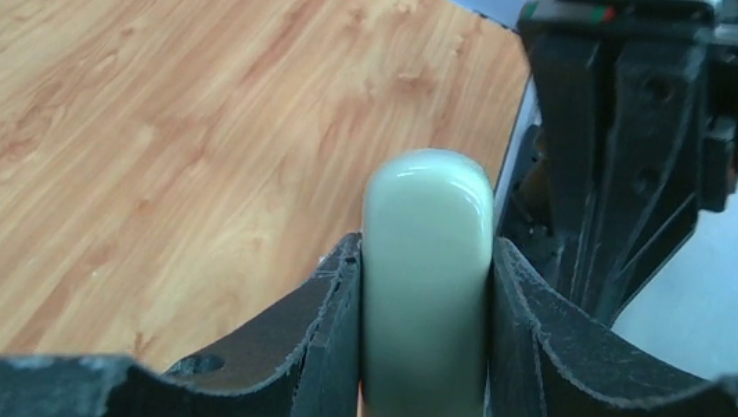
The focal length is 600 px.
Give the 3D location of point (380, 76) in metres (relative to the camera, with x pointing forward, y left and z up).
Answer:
(0.613, -0.013, 0.136)

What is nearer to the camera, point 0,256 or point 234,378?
point 234,378

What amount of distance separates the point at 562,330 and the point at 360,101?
1.694 feet

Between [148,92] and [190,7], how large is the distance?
11.5 centimetres

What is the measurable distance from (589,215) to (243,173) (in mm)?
361

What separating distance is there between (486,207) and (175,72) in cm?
48.7

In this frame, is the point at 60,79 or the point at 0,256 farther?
the point at 60,79

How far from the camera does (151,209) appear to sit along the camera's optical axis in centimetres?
47.7

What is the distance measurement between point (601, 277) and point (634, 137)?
0.053 m

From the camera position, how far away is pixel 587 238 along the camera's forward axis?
20.5 centimetres

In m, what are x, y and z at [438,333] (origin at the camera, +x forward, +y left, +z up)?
(0.125, -0.015, -0.026)

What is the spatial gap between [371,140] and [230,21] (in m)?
0.187

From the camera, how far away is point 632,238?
19.6cm

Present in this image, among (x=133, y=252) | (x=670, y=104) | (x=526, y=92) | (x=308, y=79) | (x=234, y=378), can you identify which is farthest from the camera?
(x=526, y=92)

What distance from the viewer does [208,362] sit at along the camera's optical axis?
3.04 inches

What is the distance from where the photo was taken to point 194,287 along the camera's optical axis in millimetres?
454

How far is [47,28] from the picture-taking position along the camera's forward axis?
0.538 meters

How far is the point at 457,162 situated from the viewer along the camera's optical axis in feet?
0.396

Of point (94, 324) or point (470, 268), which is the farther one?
point (94, 324)

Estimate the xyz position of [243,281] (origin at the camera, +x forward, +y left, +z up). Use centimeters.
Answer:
(46.5, 9.3, -5.4)

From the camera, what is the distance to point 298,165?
0.532 meters

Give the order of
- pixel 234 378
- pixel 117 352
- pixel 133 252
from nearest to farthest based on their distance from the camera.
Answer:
pixel 234 378
pixel 117 352
pixel 133 252

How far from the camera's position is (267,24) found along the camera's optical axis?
609 millimetres
